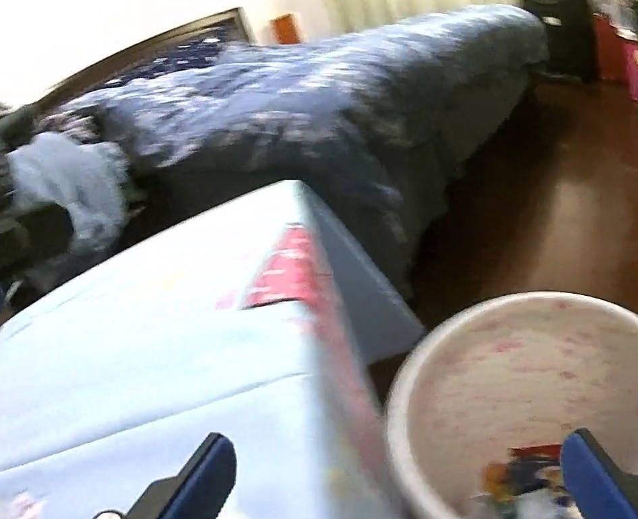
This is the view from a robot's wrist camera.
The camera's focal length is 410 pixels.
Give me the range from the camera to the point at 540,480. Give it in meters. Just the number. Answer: 0.344
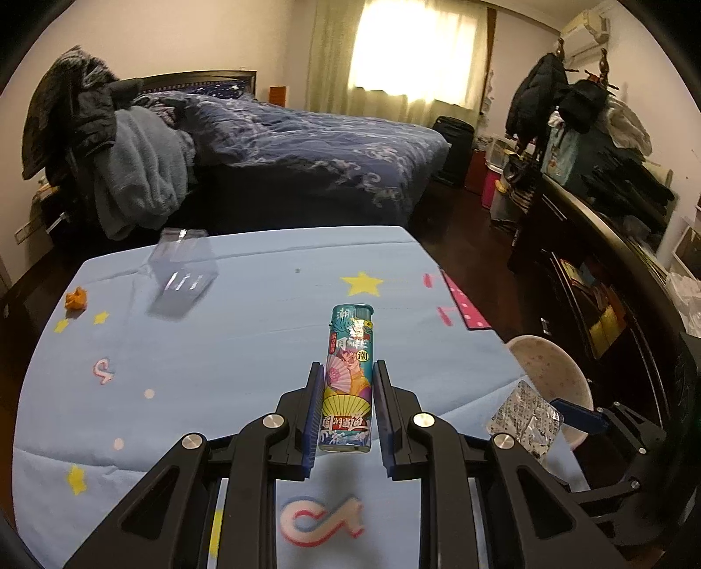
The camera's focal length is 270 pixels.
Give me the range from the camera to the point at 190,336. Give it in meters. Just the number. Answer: 0.227
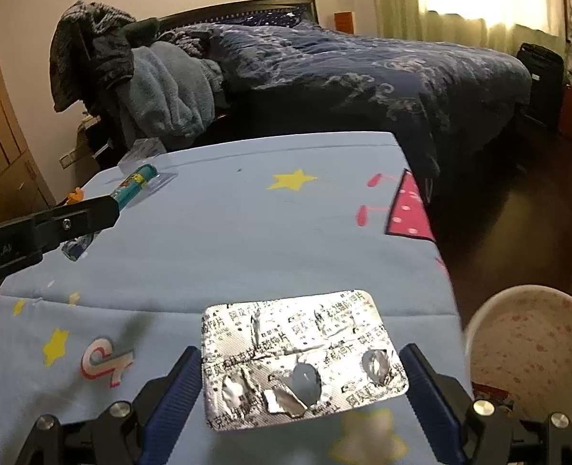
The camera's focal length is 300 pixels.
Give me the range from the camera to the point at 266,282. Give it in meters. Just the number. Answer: 0.205
